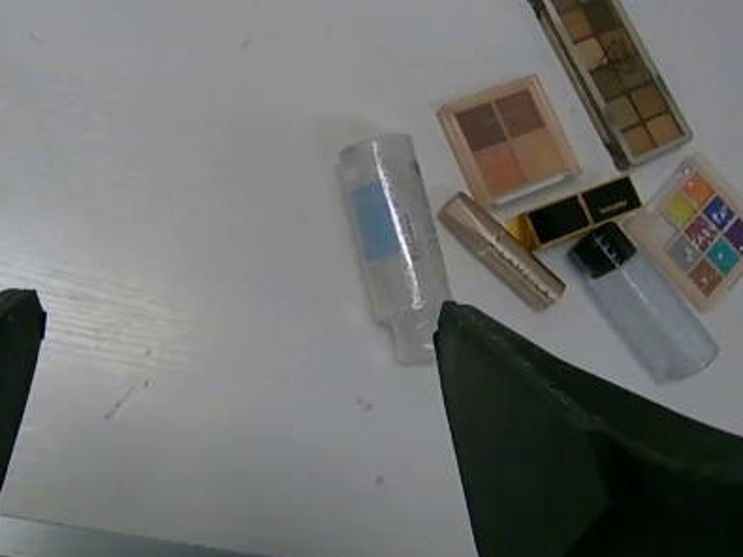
For alignment with the long brown eyeshadow palette seen at 621,87, what lateral step should the arm take, in cm? Don't use digits.
=> Right by twenty-three centimetres.
How much approach distance remains between the fingertips and the long brown eyeshadow palette seen at 621,87, in cm? Don't use digits.
=> Twenty-eight centimetres.
